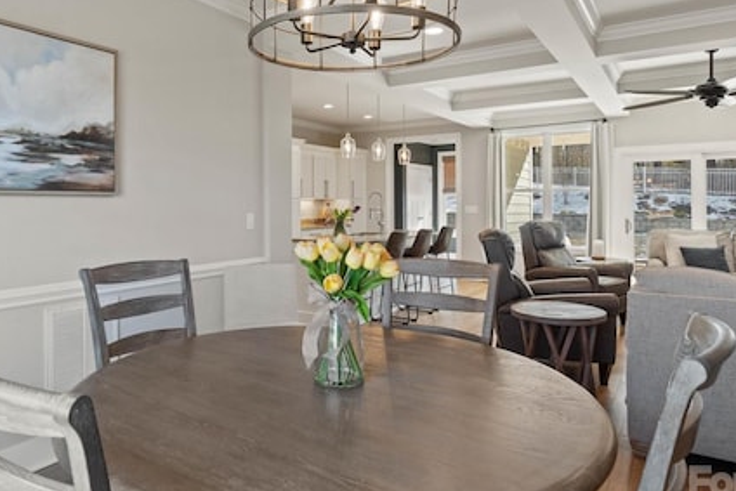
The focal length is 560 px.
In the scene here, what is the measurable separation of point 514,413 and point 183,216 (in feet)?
8.06

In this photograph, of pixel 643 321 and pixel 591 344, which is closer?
pixel 643 321

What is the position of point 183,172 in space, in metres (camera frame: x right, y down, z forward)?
(-1.10, -0.43, 3.22)

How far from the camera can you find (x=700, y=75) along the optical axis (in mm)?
6047

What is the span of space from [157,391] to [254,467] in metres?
0.49

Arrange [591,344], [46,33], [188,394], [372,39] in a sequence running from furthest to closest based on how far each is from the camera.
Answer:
[591,344]
[46,33]
[372,39]
[188,394]

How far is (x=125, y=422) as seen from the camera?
1185mm

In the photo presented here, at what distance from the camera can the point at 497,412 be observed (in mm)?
1315

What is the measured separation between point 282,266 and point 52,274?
4.57 ft

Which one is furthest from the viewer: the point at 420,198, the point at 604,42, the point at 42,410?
the point at 420,198

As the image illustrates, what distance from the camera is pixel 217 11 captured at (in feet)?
11.1

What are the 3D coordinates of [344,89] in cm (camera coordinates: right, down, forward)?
(-26, -170, 596)

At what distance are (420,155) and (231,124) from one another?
293 inches

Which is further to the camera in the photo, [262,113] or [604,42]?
[604,42]

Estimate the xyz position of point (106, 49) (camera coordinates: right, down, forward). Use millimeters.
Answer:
(-1337, -1003, 2680)

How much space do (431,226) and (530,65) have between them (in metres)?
6.05

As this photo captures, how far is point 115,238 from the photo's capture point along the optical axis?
2826mm

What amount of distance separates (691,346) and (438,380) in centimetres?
62

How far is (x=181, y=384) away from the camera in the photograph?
145 centimetres

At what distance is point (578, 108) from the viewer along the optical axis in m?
7.74

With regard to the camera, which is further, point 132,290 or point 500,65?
point 500,65

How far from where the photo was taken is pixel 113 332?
2708 mm

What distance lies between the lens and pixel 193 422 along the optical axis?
120 centimetres
